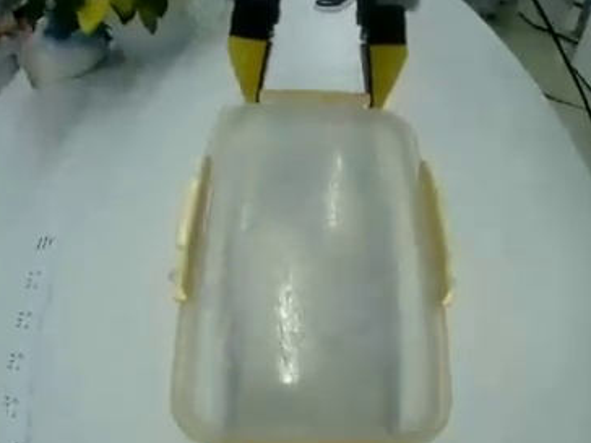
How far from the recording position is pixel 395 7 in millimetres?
150

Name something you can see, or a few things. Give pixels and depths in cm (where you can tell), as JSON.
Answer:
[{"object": "white table", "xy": [41, 382], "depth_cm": 21.7}, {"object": "clear plastic container", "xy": [310, 284]}]

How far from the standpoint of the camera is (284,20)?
505mm

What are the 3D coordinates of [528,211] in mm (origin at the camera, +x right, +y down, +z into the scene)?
(207, -20, 259)

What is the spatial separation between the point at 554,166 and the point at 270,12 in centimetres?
31.6

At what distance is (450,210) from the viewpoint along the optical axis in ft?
0.870

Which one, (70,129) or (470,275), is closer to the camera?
(470,275)

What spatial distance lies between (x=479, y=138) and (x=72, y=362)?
0.434 meters

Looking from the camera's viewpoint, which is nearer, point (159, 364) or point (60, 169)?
point (159, 364)

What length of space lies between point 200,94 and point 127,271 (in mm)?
238

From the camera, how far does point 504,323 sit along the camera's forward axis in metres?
0.207

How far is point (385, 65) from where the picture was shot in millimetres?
169

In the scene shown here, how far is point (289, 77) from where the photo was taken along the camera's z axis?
1.288ft

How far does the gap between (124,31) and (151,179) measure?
324 millimetres

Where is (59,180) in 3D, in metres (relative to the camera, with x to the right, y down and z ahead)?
(-0.293, -0.067, 0.355)

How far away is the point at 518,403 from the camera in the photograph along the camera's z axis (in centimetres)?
17.4

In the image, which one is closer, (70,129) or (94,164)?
(94,164)

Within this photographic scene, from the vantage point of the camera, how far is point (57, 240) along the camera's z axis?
30.0 centimetres
